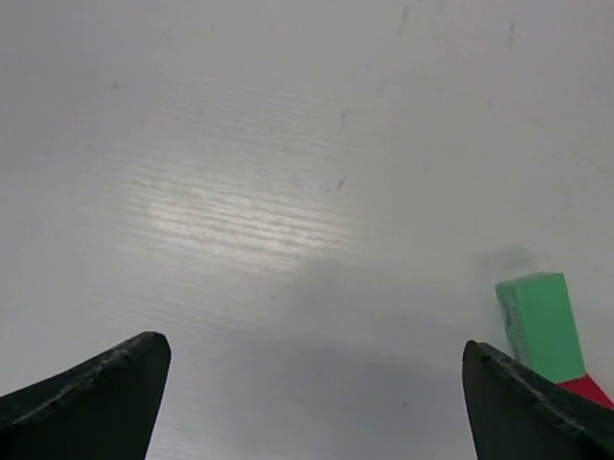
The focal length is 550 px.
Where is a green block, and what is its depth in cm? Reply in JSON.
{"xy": [542, 331], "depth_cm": 29.6}
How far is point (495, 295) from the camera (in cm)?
32.4
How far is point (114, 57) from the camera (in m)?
0.307
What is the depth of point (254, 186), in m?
0.314
